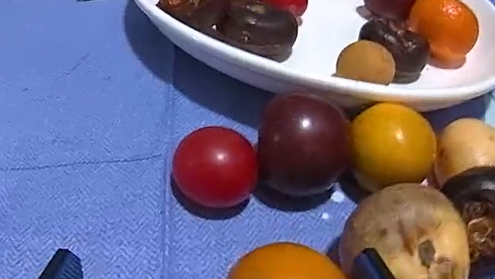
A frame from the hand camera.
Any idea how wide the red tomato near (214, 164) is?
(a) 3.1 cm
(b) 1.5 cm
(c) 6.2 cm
(a) 3.1 cm

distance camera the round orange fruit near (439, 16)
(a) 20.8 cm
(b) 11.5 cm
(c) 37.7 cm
(a) 20.8 cm

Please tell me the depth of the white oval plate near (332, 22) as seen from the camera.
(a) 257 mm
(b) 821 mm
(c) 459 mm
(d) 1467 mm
(a) 257 mm

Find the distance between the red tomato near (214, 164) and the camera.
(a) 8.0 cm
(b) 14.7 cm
(b) 14.7 cm

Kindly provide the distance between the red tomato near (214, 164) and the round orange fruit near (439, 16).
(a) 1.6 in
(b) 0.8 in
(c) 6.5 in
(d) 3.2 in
(c) 6.5 in

